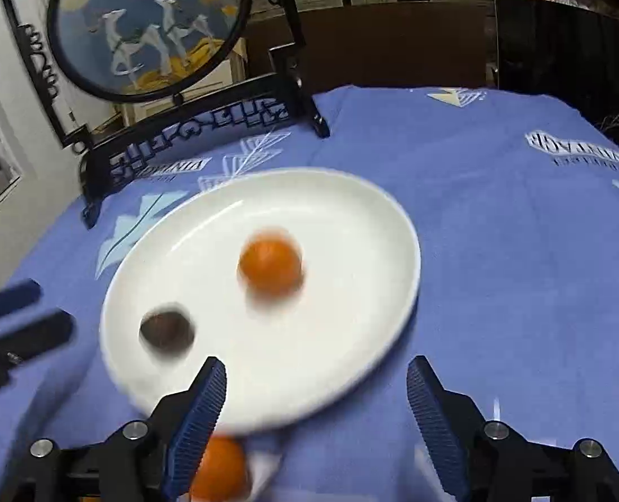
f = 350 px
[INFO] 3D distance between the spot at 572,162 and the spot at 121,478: 469 millimeters
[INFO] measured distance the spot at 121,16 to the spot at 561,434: 641 millimeters
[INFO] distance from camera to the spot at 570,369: 169 millimeters
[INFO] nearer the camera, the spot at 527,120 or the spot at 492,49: the spot at 527,120
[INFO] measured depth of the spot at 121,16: 351 millimeters
